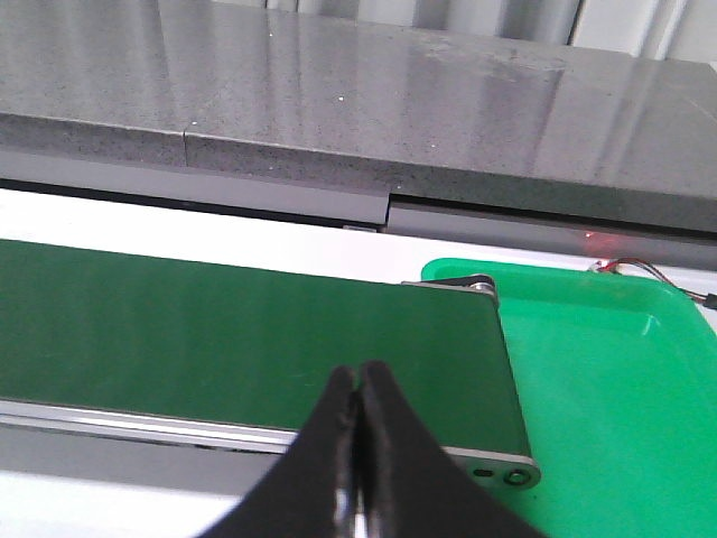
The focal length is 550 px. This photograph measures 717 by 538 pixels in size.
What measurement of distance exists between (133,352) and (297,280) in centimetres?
13.0

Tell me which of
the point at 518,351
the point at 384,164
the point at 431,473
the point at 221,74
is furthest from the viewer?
the point at 221,74

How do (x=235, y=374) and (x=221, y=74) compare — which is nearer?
(x=235, y=374)

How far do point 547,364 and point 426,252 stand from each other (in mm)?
178

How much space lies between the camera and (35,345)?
34.9cm

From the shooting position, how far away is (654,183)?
1.919ft

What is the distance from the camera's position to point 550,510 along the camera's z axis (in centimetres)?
36.8

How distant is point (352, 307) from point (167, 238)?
0.258 metres

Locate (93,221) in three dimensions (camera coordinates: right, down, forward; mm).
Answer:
(-275, -36, 584)

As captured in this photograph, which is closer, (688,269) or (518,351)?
(518,351)

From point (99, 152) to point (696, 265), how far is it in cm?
66.0

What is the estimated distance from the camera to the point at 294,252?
0.576 meters

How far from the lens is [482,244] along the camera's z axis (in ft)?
2.064

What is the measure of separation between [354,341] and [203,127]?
320mm

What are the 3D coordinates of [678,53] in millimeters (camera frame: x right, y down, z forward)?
(608, -381, 1045)

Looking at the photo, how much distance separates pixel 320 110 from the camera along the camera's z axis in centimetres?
65.6

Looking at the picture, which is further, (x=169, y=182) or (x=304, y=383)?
(x=169, y=182)

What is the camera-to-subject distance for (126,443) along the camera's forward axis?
0.345 metres

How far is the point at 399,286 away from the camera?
1.440 feet

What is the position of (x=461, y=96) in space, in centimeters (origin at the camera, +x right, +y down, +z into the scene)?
(14.4, -21.5, 75.0)

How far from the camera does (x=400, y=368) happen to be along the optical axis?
1.209 feet

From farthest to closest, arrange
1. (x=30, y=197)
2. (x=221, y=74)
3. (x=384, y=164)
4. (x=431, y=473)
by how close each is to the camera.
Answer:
(x=221, y=74)
(x=30, y=197)
(x=384, y=164)
(x=431, y=473)

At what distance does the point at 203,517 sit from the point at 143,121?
400mm
